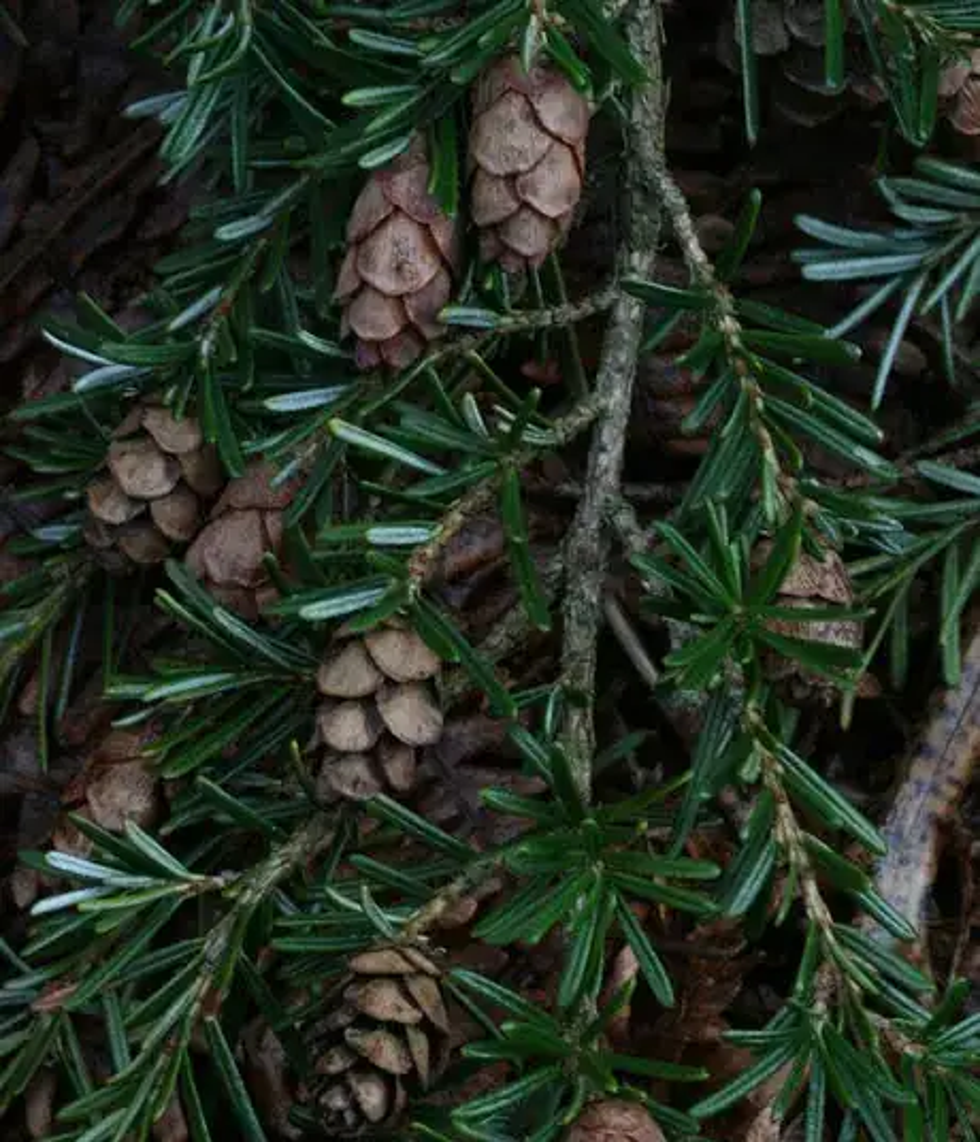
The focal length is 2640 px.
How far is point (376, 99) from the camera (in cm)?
25.7
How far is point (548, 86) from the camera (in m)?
0.256
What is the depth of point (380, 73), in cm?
26.4
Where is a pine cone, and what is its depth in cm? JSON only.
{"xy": [397, 265], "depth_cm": 25.8}
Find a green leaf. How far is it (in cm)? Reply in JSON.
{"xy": [644, 953], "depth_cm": 24.6}
